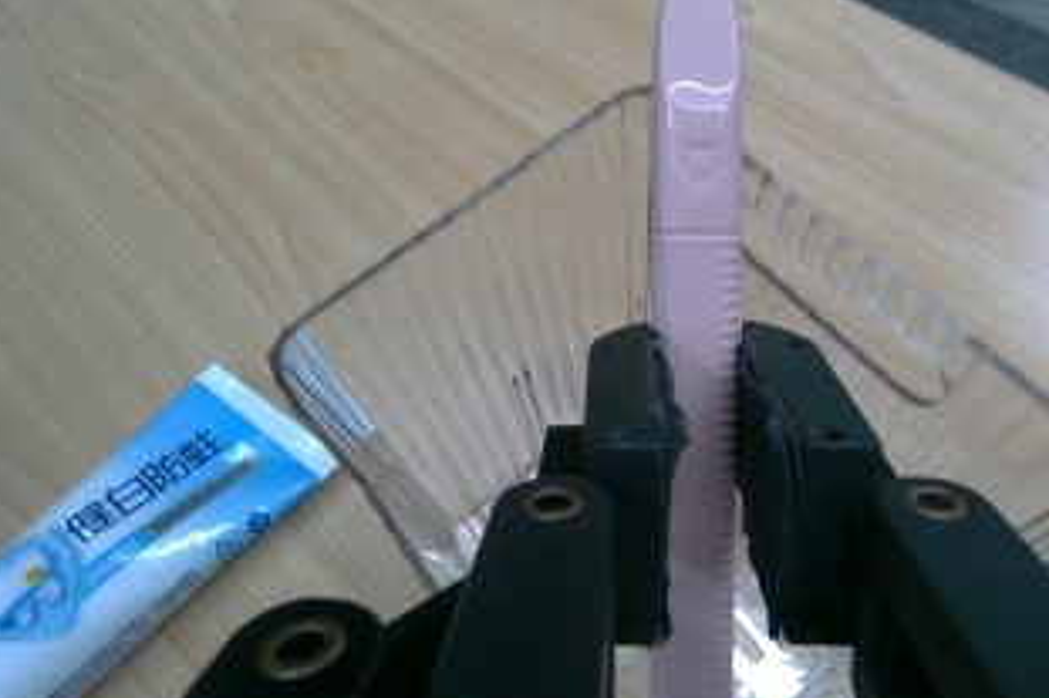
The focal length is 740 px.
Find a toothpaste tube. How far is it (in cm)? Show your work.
Position in the image: (123, 537)
Endpoints: (46, 513), (150, 628)
Apparent size = sqrt((150 - 46)^2 + (628 - 513)^2) = 155 px
Physical size ≈ 4.3 cm
Distance = focal length * physical size / apparent size = 740 * 4.3 / 155 = 20.5 cm
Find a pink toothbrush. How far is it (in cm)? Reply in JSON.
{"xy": [696, 156], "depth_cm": 9.1}
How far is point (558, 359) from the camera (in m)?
0.16
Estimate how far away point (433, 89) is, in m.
0.32
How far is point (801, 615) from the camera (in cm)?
7.9
